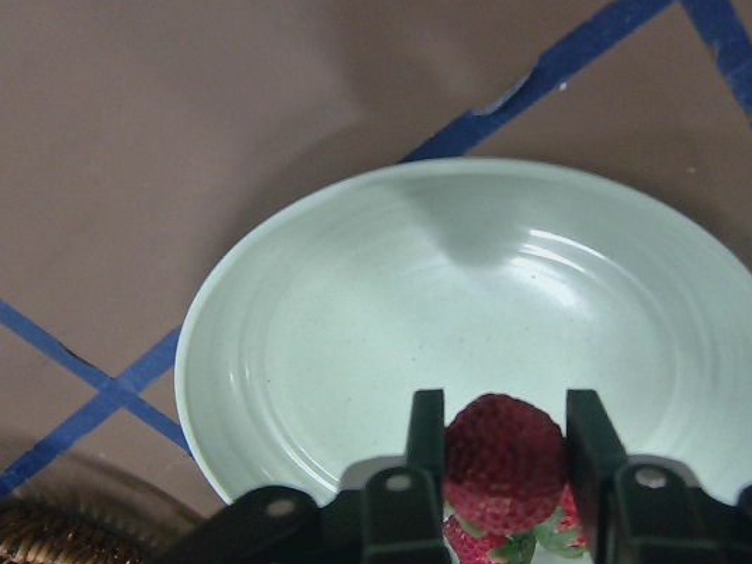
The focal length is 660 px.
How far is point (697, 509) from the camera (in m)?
0.102
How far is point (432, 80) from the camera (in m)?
0.175
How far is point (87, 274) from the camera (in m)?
0.215
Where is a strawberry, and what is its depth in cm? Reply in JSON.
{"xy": [503, 477], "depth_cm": 13.9}
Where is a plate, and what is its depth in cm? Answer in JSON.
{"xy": [470, 277], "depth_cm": 20.4}
